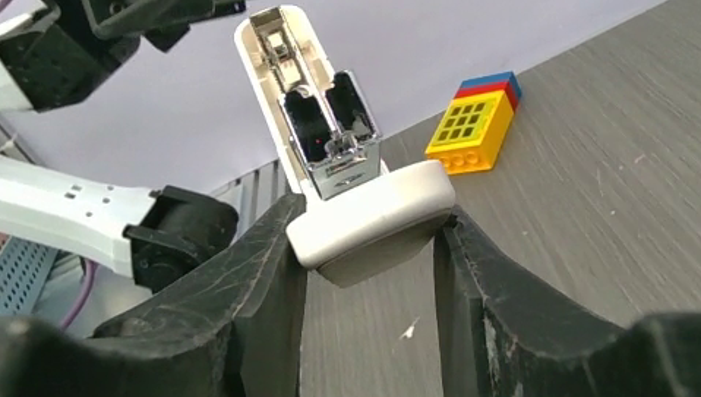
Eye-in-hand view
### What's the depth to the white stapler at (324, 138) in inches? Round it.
About 5 in.

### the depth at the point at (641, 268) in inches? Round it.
About 18 in.

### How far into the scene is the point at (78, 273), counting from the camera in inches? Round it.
About 35 in.

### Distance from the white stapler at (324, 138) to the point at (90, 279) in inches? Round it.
About 32 in.

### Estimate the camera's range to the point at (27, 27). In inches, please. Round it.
About 16 in.

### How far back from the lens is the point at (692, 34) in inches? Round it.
About 25 in.

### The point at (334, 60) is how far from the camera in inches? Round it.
About 32 in.

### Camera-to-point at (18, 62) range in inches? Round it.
About 17 in.

